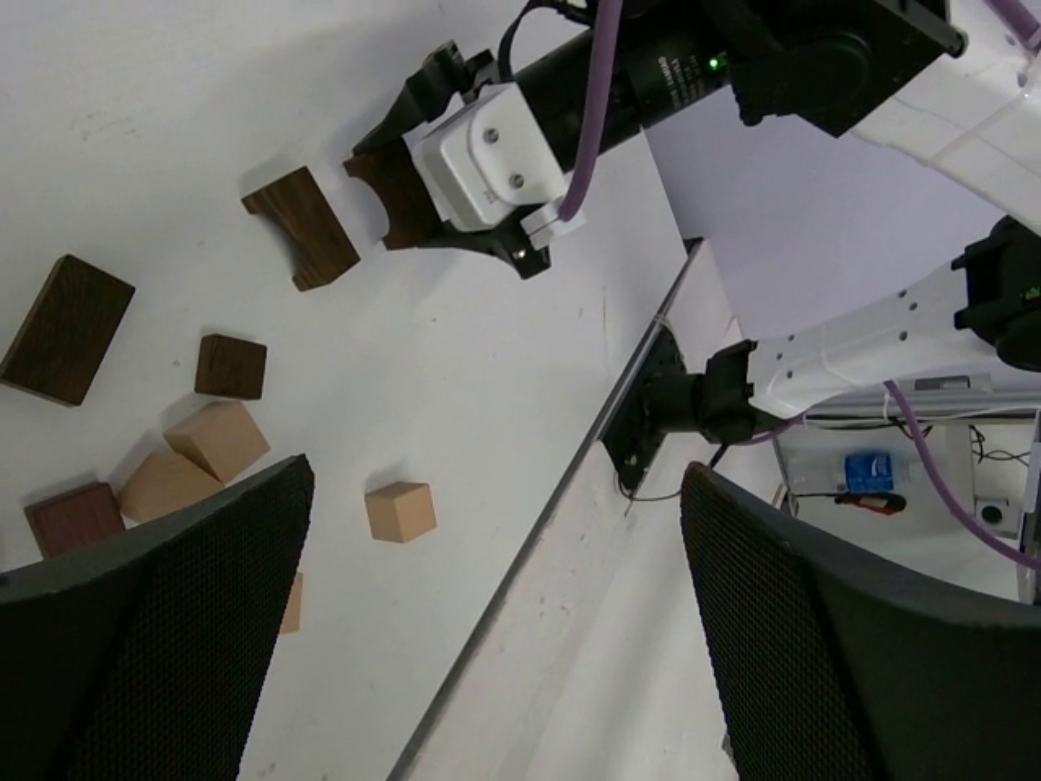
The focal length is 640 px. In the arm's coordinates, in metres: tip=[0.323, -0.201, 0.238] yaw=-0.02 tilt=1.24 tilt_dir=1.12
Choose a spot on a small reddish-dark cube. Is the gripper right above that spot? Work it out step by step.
Small reddish-dark cube: at (82, 516)
Spot straight below the gripper: (149, 476)
Offset right in the picture ≈ -0.021 m
Offset up in the picture ≈ -0.017 m
Picture right, in the arm's axes = (cos(yaw), sin(yaw)) = (cos(-0.02), sin(-0.02)) = (1.000, -0.020)
Picture up, in the arm's axes = (-sin(yaw), cos(yaw)) = (0.020, 1.000)
Move = offset right × picture right + offset up × picture up = -0.021 × (1.000, -0.020) + (-0.017) × (0.020, 1.000) = (-0.021, -0.017) m
New position = tip + move = (0.323, -0.201) + (-0.021, -0.017) = (0.302, -0.218) m
Length of the move = √((-0.021)² + (-0.017)²) = 0.027 m
Lined up (within 0.02 m)? 0.027 ≥ 0.02, so no
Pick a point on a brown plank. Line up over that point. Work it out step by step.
Brown plank: at (62, 340)
Spot straight below the gripper: (149, 476)
Offset right in the picture ≈ -0.036 m
Offset up in the picture ≈ 0.055 m
Picture right, in the arm's axes = (cos(yaw), sin(yaw)) = (cos(-0.02), sin(-0.02)) = (1.000, -0.020)
Picture up, in the arm's axes = (-sin(yaw), cos(yaw)) = (0.020, 1.000)
Move = offset right × picture right + offset up × picture up = -0.036 × (1.000, -0.020) + 0.055 × (0.020, 1.000) = (-0.035, 0.056) m
New position = tip + move = (0.323, -0.201) + (-0.035, 0.056) = (0.288, -0.145) m
Length of the move = √((-0.035)² + 0.056²) = 0.066 m
Lined up to begin with (within 0.02 m)? 0.066 ≥ 0.02, so no
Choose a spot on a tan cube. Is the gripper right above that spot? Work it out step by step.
Tan cube: at (399, 508)
Spot straight below the gripper: (149, 476)
Offset right in the picture ≈ 0.143 m
Offset up in the picture ≈ -0.015 m
Picture right, in the arm's axes = (cos(yaw), sin(yaw)) = (cos(-0.02), sin(-0.02)) = (1.000, -0.020)
Picture up, in the arm's axes = (-sin(yaw), cos(yaw)) = (0.020, 1.000)
Move = offset right × picture right + offset up × picture up = 0.143 × (1.000, -0.020) + (-0.015) × (0.020, 1.000) = (0.143, -0.018) m
New position = tip + move = (0.323, -0.201) + (0.143, -0.018) = (0.466, -0.219) m
Length of the move = √(0.143² + (-0.018)²) = 0.144 m
Lined up (within 0.02 m)? 0.144 ≥ 0.02, so no
